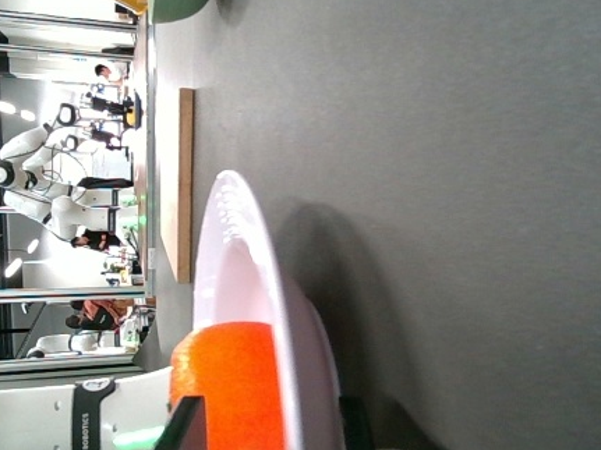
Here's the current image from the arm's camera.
What's the distance to the plate from the camera position? 15.6 cm.
does the spot at pixel (315, 109) exceed 47 cm in distance from the camera
(yes/no) No
Find the depth of the orange. Close to 18.5 cm.
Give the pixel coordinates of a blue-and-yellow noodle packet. This image doesn't seem to have a blue-and-yellow noodle packet in it.
Can you tell me whether the spot at pixel (297, 255) or the spot at pixel (449, 113) is closer to the camera? It looks like the spot at pixel (449, 113) is nearer.
